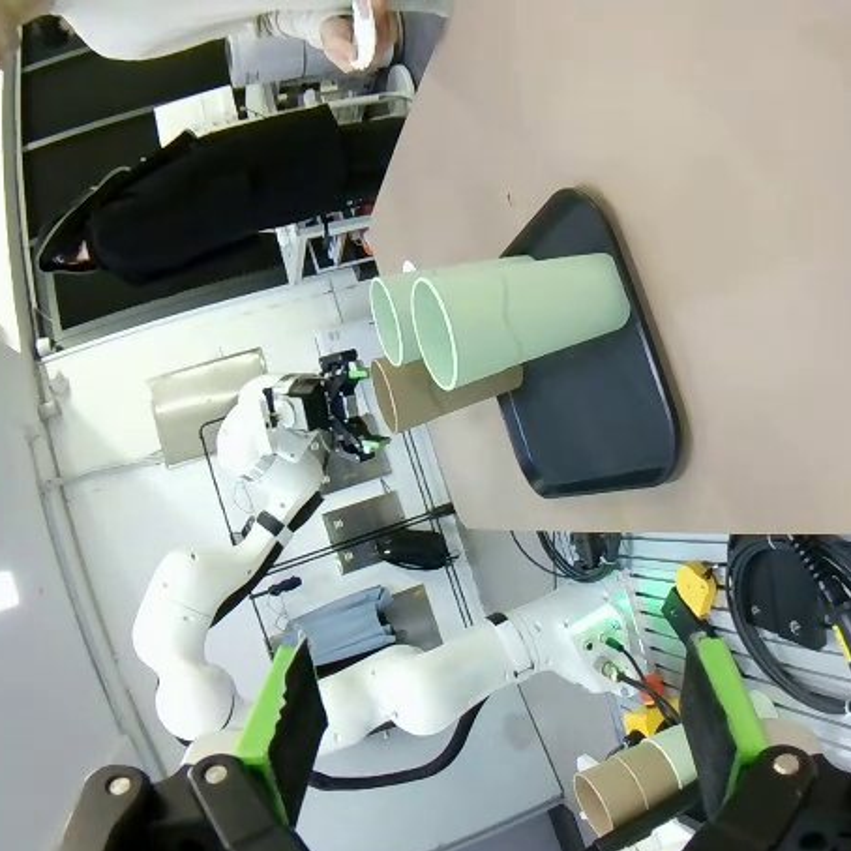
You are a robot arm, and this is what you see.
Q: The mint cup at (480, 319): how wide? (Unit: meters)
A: That'd be about 0.072 m.
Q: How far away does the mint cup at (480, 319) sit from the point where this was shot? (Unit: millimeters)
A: 470 mm or so.
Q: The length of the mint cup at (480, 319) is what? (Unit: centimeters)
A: It measures roughly 16.9 cm.
